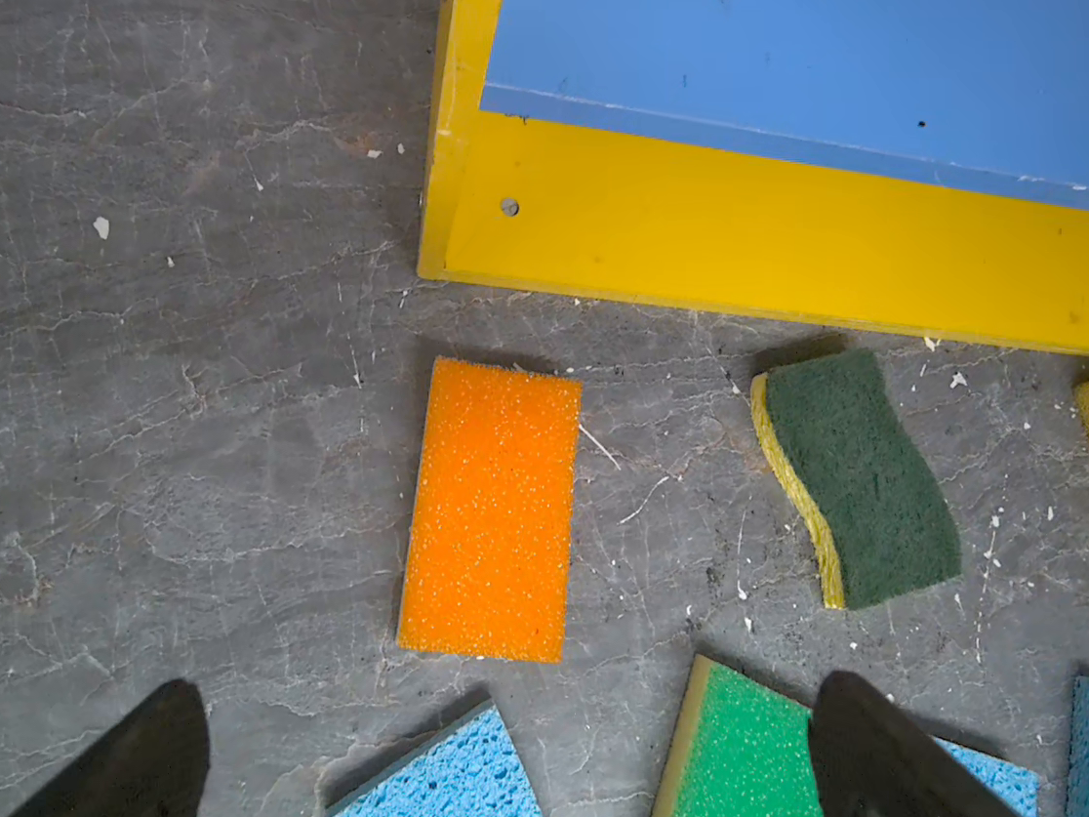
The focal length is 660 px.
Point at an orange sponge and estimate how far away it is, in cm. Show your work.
Pixel: (491, 529)
Opposite edges: (415, 503), (569, 518)
Span in pixels = √((569 - 415)² + (518 - 503)²) = 155 px
Actual span ≈ 6.7 cm
Depth = focal length · actual span / span in pixels = 660 · 6.7 / 155 = 28.5 cm
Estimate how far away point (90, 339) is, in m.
0.291
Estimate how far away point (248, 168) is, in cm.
32.5
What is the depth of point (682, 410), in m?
0.333
